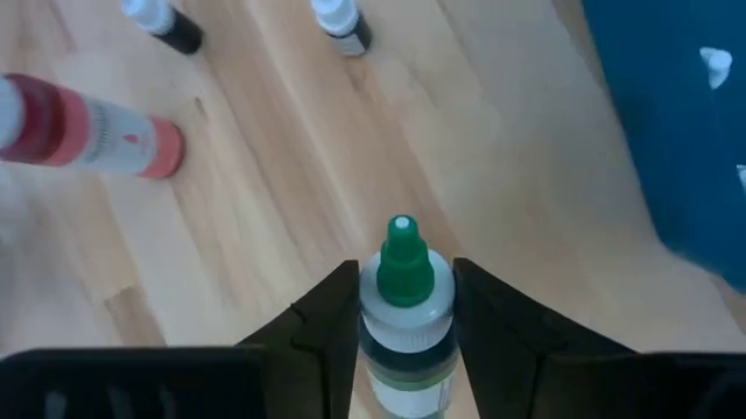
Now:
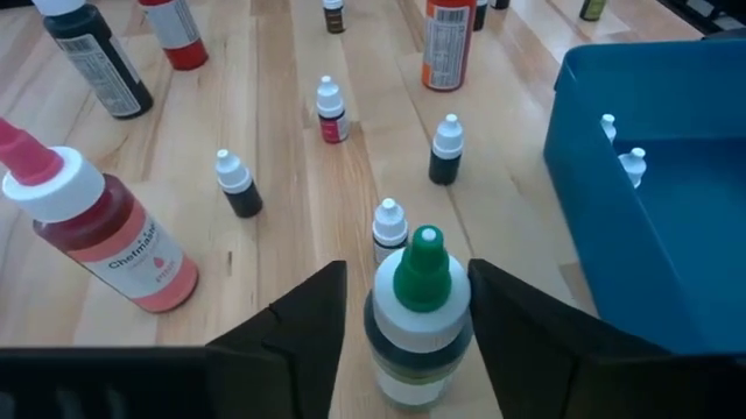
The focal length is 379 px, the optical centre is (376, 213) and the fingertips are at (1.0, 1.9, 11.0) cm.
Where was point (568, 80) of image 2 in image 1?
out of view
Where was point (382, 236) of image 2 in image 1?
[331, 27]
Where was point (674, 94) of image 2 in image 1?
out of view
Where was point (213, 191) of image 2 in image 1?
[146, 34]
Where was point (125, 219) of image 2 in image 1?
[64, 116]
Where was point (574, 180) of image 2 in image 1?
out of view
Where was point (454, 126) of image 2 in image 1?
out of view
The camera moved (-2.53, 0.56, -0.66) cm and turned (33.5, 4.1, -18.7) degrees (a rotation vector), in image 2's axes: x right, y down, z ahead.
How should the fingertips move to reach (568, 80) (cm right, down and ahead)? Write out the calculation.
Same point in image 1: out of view, so can't triangulate
Depth ≈ 20.5 cm
Right of the camera ≈ 10.5 cm
Down from the camera ≈ -7.3 cm
Offset = (right, down, depth) - fingertips = (10.5, -7.3, 20.5) - (1.0, 1.9, 11.0) = (9.5, -9.2, 9.5) cm
Would closing now pinch that exact spot? no
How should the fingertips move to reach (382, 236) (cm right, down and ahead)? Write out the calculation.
Same point in image 1: (331, 27)
Lens distortion: small
Without the rotation = (331, 27) rotated by (-33.5, -4.1, 18.7) degrees = (331, 250)
Shift in x = 331 - 382 = -51 px
Pixels from centre = 331 - 376 = -45 px
Depth = (focal length · move right - pixels from centre · move ahead) / shift = (379 · (-2.53) - (-45) · (-0.66)) / (-51) = (-958.87 - 29.7) / (-51) = -988.57 / (-51) = 19.4 cm
Right of the camera = (x - centre x) · depth / focal length = (382 - 376) · 19.4 / 379 = 0.3 cm
Down from the camera = (y - centre y) · depth / focal length = (236 - 213) · 19.4 / 379 = 1.2 cm
Offset = (right, down, depth) - fingertips = (0.3, 1.2, 19.4) - (1.0, 1.9, 11.0) = (-0.7, -0.7, 8.4) cm
Would closing now pinch that exact spot? no
